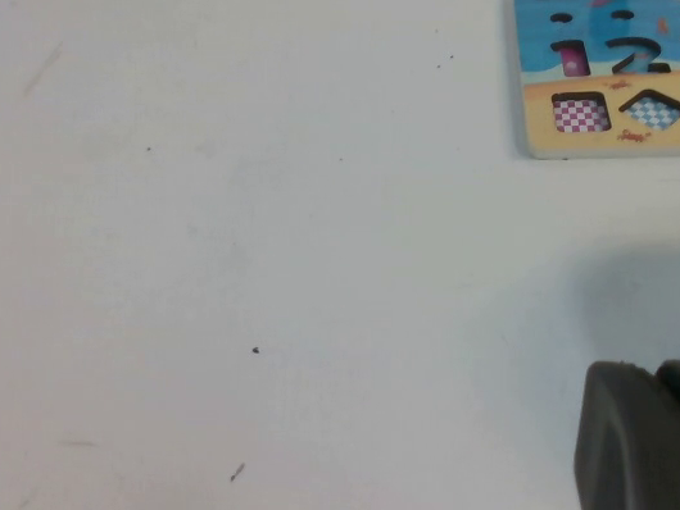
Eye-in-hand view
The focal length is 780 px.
1. Which one is closer to the lens, the surface at (599,192) or the board at (543,67), in this image?
the surface at (599,192)
2. Which one is closer to the lens, the surface at (238,100) or the surface at (22,365), in this image?
the surface at (22,365)
3. Which one is closer to the lens, the surface at (211,222) or the surface at (127,87), in this image?
the surface at (211,222)
4. Which one is closer to the lens, the surface at (391,208) or the surface at (666,409), in this image?
the surface at (666,409)
5. Measure the straight-line distance from the surface at (666,409) to the board at (543,67).
roughly 35.3 cm
